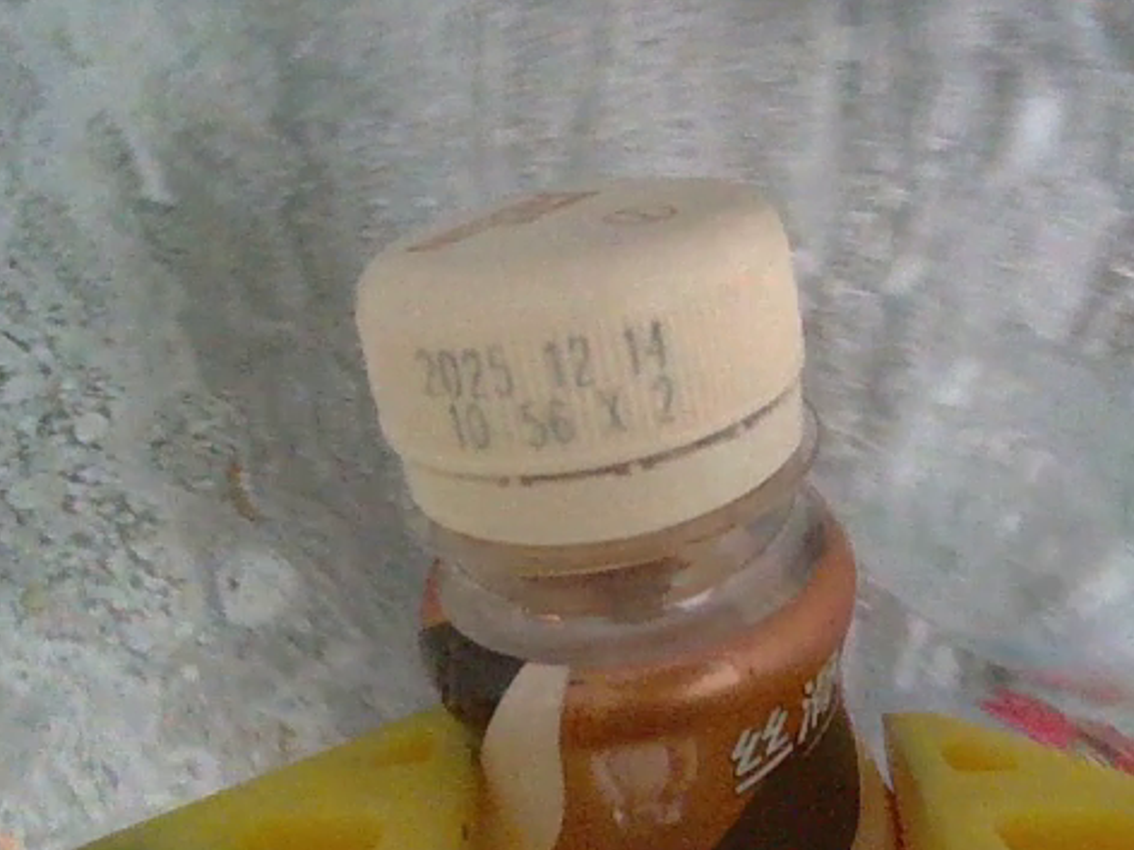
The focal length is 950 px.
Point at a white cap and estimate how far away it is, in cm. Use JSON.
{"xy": [585, 356], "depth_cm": 6.1}
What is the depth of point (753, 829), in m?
0.071
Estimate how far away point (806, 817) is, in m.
0.074
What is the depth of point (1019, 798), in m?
0.070
